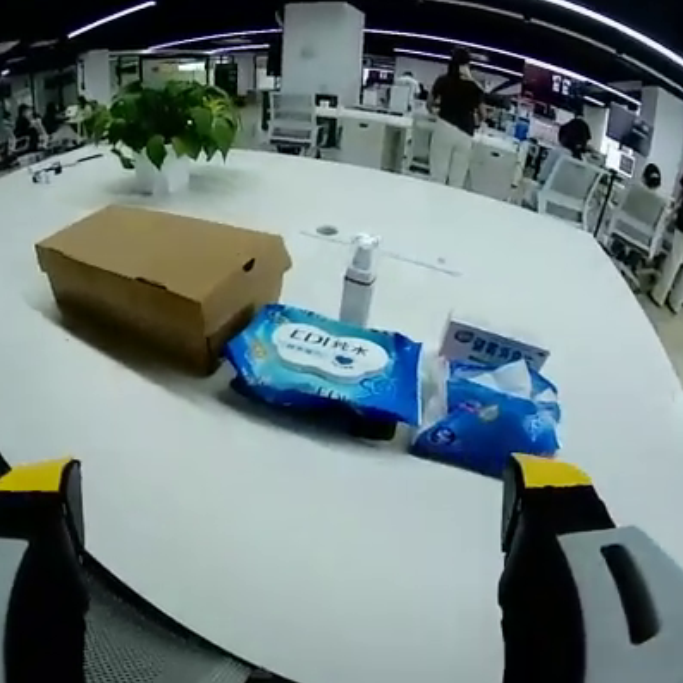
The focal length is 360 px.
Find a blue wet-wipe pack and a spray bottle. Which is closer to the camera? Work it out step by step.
Blue wet-wipe pack: pixel (320, 363), depth ≈ 30.6 cm
Spray bottle: pixel (360, 281), depth ≈ 35.2 cm
Compare the depths: 30.6 < 35.2
Closer: blue wet-wipe pack
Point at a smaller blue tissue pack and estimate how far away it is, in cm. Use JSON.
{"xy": [489, 412], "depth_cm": 25.0}
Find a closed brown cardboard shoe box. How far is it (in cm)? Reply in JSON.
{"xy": [160, 274], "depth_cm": 32.9}
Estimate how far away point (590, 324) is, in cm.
44.1
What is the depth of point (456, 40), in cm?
435.3
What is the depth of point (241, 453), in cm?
28.1
